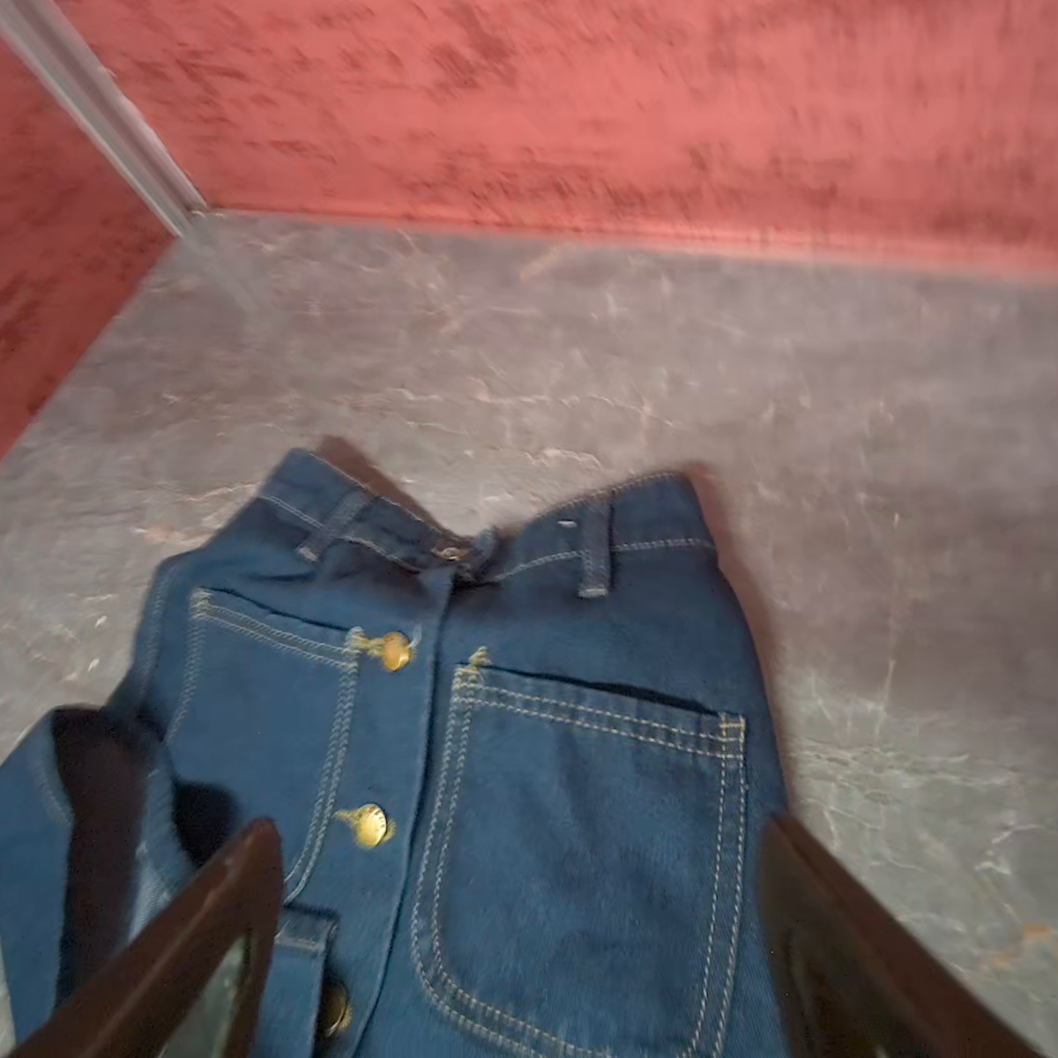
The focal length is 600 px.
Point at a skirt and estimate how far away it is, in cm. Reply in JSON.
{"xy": [571, 778], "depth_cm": 25.9}
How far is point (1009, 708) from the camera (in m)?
0.243
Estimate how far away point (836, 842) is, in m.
0.242
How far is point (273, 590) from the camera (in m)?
0.327
